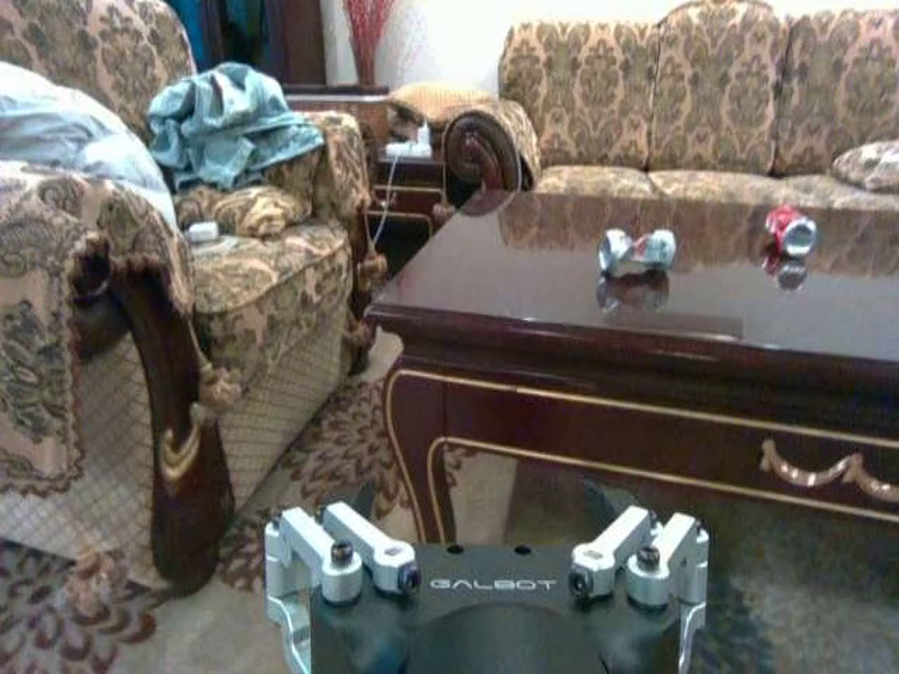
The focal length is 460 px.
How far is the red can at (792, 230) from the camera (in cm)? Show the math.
True size ≈ 9.7 cm
Opposite edges: (767, 230), (815, 230)
Apparent size = 815 − 767 = 48 px
Distance from the camera = focal length × true size / apparent size = 460 × 9.7 / 48 = 93.0 cm
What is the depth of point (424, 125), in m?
2.009
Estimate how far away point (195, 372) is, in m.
0.873
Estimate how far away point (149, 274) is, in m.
0.765
